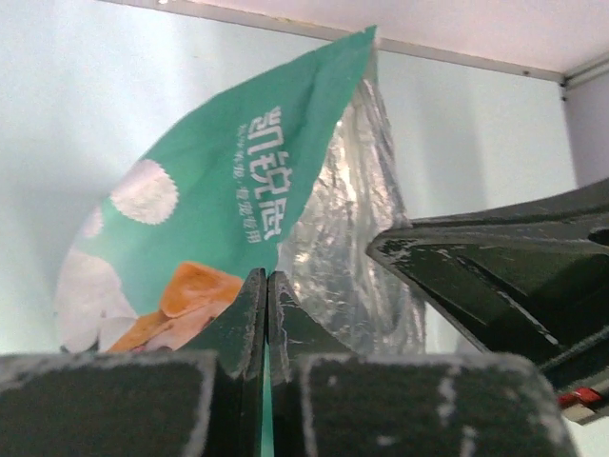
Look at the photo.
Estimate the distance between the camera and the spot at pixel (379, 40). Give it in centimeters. About 65.0 centimeters
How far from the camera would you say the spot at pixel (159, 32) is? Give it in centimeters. About 49.2 centimeters
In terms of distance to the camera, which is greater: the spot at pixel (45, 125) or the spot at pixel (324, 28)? The spot at pixel (324, 28)
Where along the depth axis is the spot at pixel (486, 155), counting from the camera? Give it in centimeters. About 71.6 centimeters
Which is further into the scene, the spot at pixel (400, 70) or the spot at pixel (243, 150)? The spot at pixel (400, 70)
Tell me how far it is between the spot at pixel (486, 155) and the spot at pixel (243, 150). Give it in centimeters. About 65.2 centimeters
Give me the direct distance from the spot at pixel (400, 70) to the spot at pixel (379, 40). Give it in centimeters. About 5.8 centimeters
